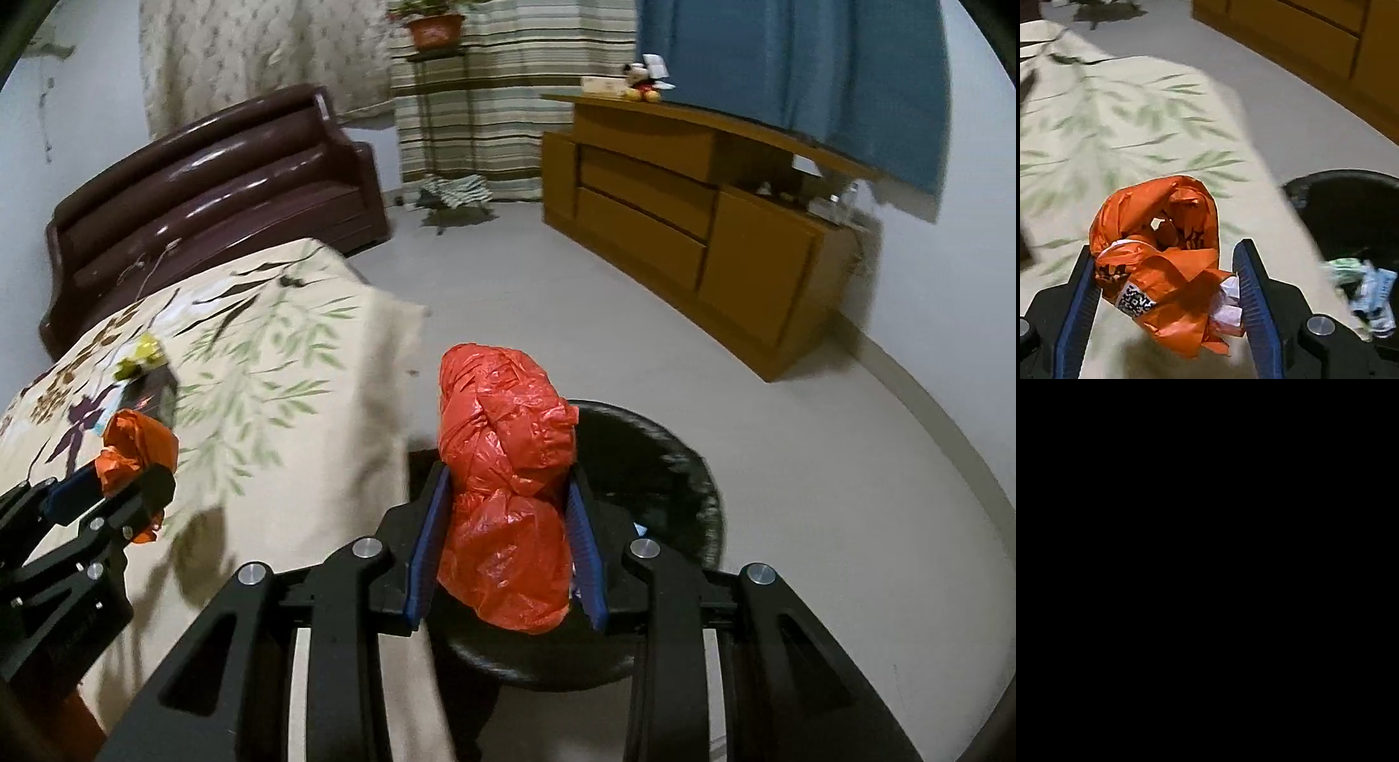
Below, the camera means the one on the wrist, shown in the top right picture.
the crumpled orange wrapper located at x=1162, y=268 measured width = 1.4 in
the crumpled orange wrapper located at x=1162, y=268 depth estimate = 3.9 in
